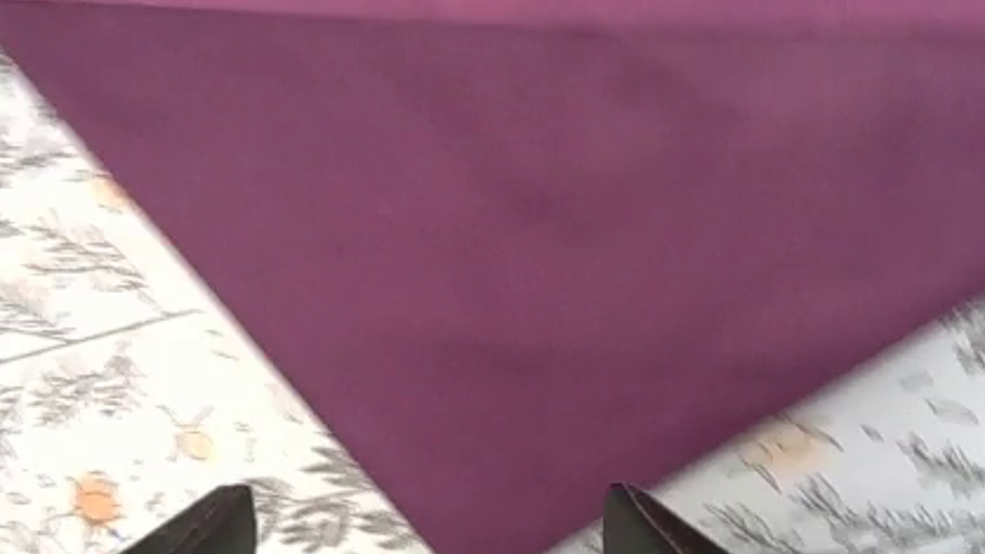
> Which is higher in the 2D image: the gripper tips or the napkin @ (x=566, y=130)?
the napkin @ (x=566, y=130)
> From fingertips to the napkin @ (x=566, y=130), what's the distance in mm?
97 mm
